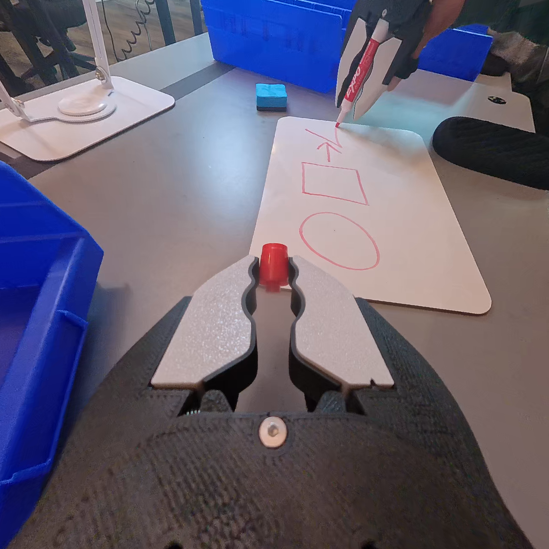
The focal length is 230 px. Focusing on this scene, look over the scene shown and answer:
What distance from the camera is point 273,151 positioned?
0.324 m

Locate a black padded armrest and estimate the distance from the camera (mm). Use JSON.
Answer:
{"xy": [493, 148], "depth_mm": 327}

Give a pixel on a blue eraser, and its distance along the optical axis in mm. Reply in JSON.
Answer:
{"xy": [271, 95], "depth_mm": 373}

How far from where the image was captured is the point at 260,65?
0.458 metres

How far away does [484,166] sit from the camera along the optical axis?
32.1 centimetres

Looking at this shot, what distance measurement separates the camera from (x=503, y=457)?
15.2 cm

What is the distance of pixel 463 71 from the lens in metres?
0.518

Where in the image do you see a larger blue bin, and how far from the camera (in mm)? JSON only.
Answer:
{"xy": [276, 41], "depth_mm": 412}

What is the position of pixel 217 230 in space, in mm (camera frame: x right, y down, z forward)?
(-60, -46, 242)

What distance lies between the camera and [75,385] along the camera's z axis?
159 mm

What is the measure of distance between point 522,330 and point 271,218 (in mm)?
253

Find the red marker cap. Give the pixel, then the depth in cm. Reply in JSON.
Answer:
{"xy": [273, 266], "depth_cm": 13.2}

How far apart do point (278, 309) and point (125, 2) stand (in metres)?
4.993

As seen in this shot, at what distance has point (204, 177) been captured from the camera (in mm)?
287

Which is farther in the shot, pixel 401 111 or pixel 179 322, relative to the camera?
pixel 401 111

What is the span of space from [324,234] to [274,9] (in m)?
0.416

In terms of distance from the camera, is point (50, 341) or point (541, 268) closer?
point (50, 341)

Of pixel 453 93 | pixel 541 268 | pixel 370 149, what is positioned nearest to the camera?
pixel 541 268

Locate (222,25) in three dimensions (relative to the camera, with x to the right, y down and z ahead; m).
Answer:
(-0.098, -0.470, 0.434)

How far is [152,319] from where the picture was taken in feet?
0.615

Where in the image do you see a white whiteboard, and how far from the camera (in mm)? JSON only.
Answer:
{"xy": [416, 231], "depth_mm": 257}

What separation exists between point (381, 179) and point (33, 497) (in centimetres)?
39.6
